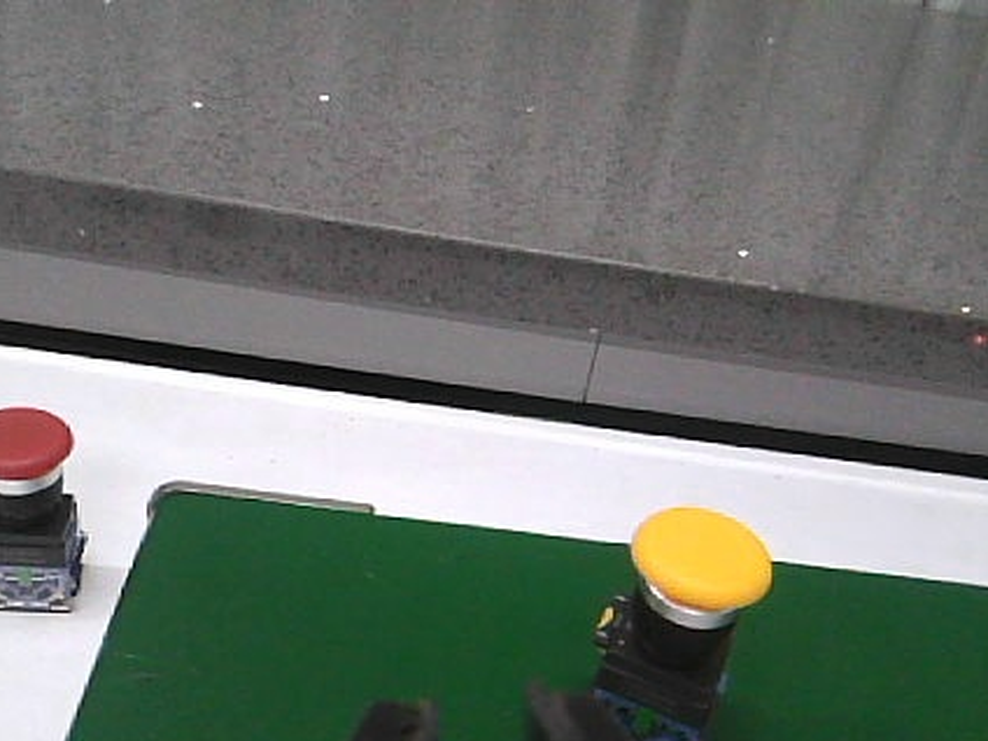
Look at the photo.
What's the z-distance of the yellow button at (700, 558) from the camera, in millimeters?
The camera is 313 millimeters from the yellow button at (700, 558).

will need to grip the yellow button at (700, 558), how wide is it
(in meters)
Maybe 0.038 meters.

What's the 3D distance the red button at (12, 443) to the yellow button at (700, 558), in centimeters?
About 25.0 centimeters apart.

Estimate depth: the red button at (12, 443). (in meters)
I'd estimate 0.411 meters.

